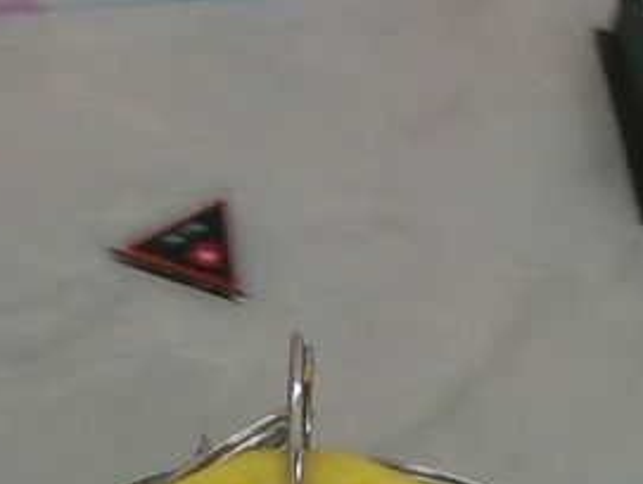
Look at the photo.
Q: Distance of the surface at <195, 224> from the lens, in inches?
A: 17.7in
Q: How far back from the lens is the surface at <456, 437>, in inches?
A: 15.4in
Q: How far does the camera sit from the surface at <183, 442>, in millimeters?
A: 378mm
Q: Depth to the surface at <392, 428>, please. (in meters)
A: 0.392m
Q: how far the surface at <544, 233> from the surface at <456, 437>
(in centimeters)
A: 13.1cm
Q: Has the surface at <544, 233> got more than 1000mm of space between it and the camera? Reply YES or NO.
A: NO
